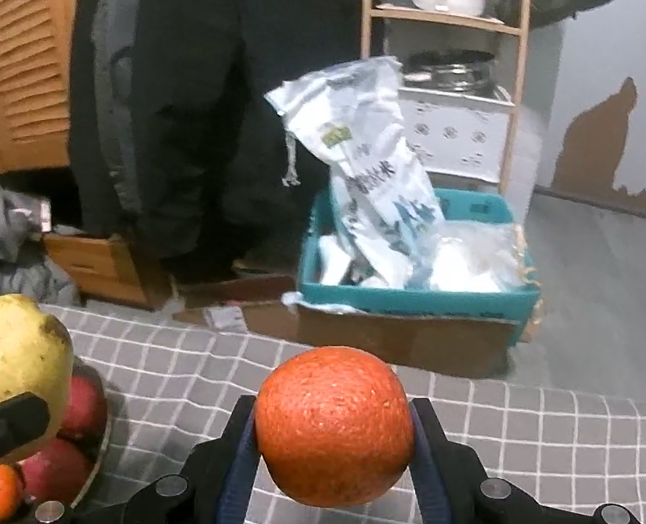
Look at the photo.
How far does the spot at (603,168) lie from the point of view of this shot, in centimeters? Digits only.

140.6

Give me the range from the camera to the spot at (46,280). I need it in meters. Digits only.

0.925

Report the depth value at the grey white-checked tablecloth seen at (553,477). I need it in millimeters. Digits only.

320

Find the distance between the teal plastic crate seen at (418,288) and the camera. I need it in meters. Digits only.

0.595

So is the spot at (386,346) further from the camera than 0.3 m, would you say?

Yes

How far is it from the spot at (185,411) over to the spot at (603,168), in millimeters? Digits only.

1739

